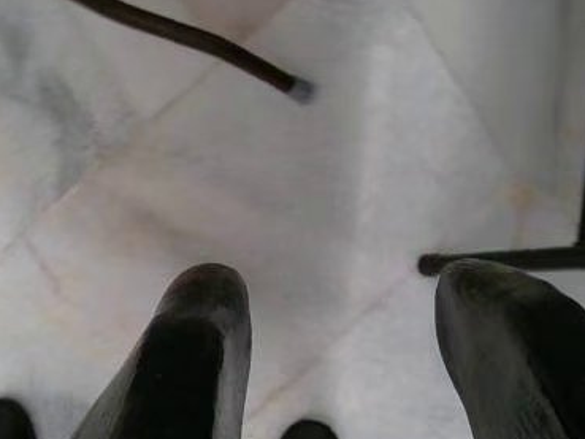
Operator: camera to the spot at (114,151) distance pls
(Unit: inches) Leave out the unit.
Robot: 28.0
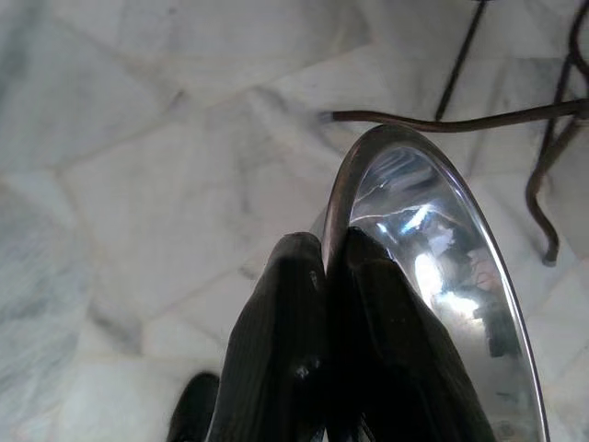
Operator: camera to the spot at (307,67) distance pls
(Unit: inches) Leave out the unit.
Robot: 33.9
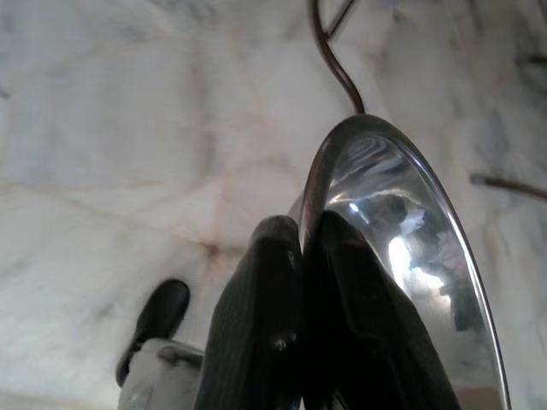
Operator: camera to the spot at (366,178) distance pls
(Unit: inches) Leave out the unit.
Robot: 6.4
